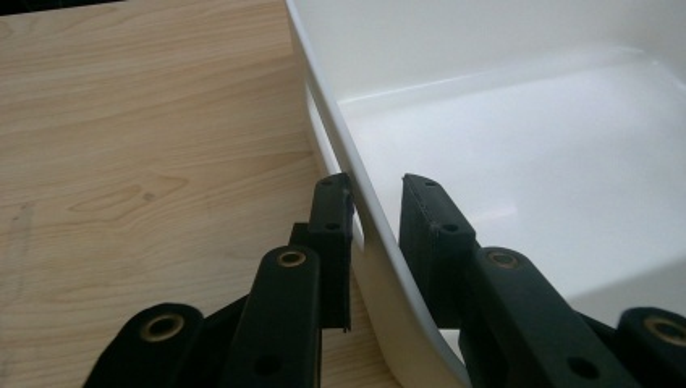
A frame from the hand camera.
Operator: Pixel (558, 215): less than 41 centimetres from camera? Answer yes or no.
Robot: yes
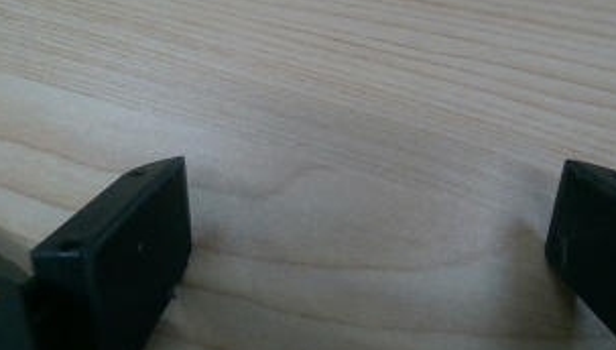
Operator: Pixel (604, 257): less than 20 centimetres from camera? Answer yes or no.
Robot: yes
